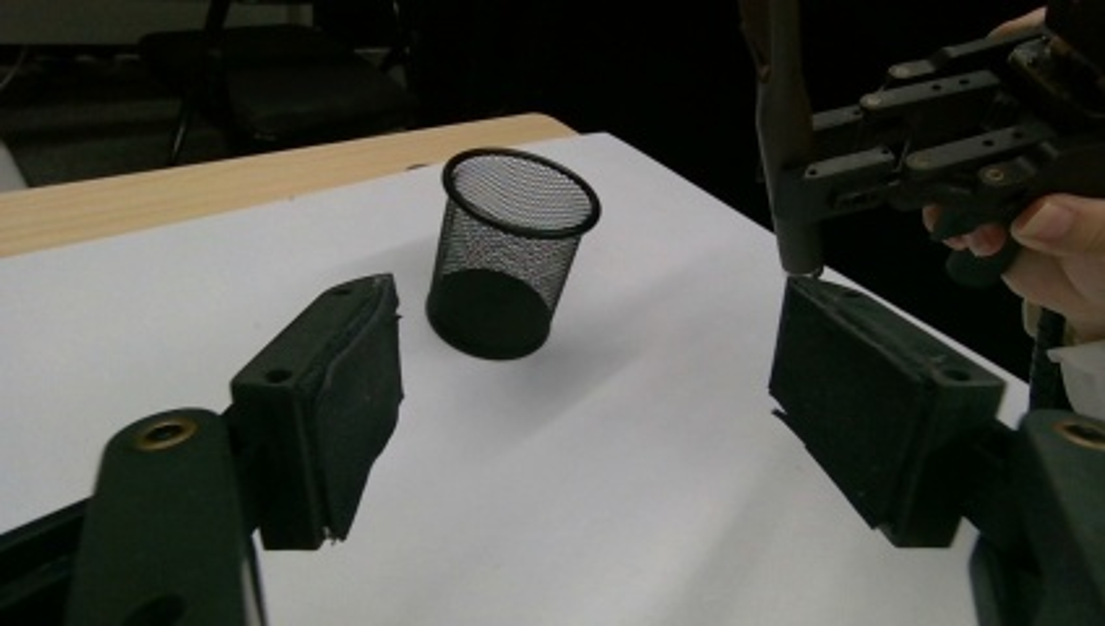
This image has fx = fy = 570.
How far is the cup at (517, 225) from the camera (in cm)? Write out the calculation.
Physical span ~ 12.7 cm
Edges: (501, 357), (526, 153)
Span in the image = sqrt((526 - 501)**2 + (357 - 153)**2) = 206 px
Distance = focal length * physical span / span in the image = 570 * 12.7 / 206 = 35.1 cm
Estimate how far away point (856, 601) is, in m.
0.287
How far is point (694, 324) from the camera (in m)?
0.433
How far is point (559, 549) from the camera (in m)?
0.267
